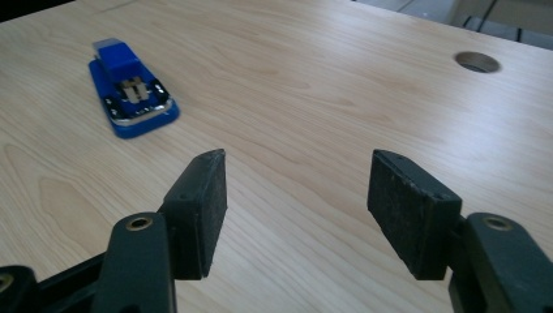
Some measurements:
Q: 74 millimeters wide hole, the blue stapler at column 138, row 104 pass or not
(yes/no)
A: yes
Q: how far away is the blue stapler at column 138, row 104 from the camera in this shot
(in mm)
A: 248 millimeters
